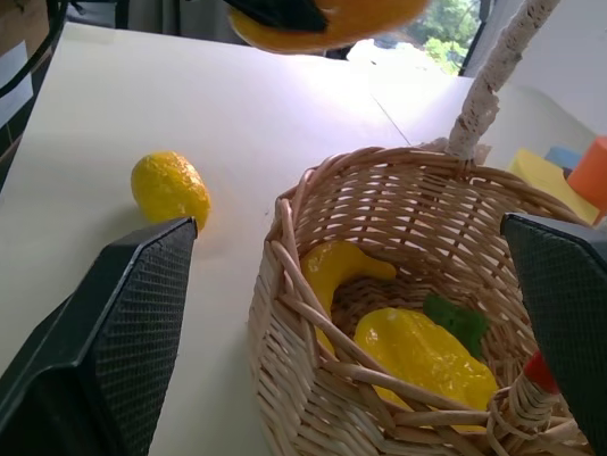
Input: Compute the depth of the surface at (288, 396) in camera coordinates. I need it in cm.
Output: Approximately 19.5 centimeters
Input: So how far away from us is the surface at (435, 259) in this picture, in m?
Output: Approximately 0.319 meters
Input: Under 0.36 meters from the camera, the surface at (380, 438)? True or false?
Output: True
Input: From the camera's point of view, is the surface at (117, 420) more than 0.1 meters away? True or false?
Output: False
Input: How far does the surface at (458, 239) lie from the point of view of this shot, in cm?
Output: Approximately 30.7 centimeters
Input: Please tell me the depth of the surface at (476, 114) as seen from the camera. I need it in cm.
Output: Approximately 26.3 centimeters
